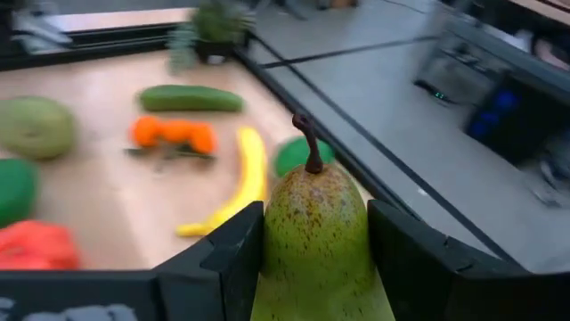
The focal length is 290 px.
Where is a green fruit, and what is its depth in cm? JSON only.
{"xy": [36, 120], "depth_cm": 32.3}
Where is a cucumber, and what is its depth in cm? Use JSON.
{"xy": [165, 97], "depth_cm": 43.8}
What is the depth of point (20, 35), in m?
0.451
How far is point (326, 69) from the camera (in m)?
2.371
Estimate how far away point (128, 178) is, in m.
0.363
